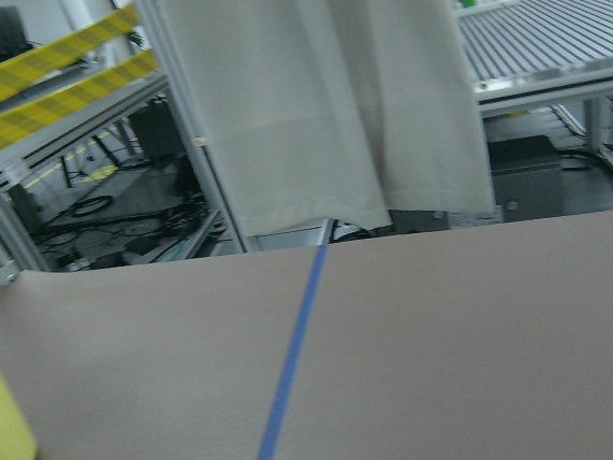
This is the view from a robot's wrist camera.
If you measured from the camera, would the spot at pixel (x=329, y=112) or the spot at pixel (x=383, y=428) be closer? the spot at pixel (x=383, y=428)
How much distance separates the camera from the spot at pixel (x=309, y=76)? About 62.3cm from the camera.
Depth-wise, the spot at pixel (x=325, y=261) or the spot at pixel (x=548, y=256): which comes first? The spot at pixel (x=548, y=256), by the look of it.
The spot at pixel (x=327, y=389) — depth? Roughly 34.2cm from the viewpoint.
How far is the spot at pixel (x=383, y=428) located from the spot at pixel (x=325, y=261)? My estimate is 19.7cm.
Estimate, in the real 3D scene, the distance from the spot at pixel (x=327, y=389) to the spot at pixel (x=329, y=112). Around 39.6cm, point to point.
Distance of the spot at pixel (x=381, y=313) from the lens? That's 39.3cm.
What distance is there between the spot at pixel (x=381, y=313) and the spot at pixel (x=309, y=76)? Estimated: 34.9cm.
